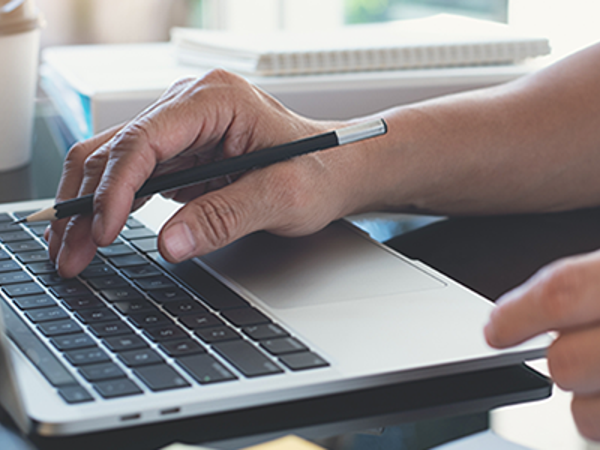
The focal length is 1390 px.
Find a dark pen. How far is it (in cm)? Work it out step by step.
Location: (224, 167)
Edges: (17, 221), (386, 125)
Size in pixels = √((386 − 17)² + (221 − 125)²) = 381 px
Actual size ≈ 16.6 cm
Distance from the camera = focal length × actual size / size in pixels = 1390 × 16.6 / 381 = 60.6 cm
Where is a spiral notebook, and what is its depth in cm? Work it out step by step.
Location: (360, 47)
Edges: (177, 53), (546, 41)
Size in pixels = √((546 − 177)² + (53 − 41)²) = 369 px
Actual size ≈ 22.5 cm
Distance from the camera = focal length × actual size / size in pixels = 1390 × 22.5 / 369 = 84.8 cm
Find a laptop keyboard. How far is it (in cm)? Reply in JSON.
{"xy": [131, 317], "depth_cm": 52.7}
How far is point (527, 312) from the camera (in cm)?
42.6
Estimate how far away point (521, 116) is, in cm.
72.5
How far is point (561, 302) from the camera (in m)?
0.421
